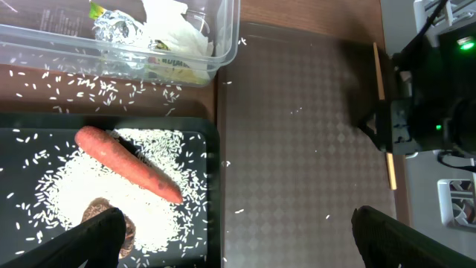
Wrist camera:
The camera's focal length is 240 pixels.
How far must I translate sideways so my jaws align with the orange carrot at <100, 145>?
A. right: 14.6 cm
B. left: 14.6 cm
Answer: B.
How far forward is the orange carrot at <100, 145>, measured from the fingertips along where the gripper points?
A. 52.2 cm
B. 15.0 cm
C. 22.7 cm
D. 34.4 cm
Answer: B.
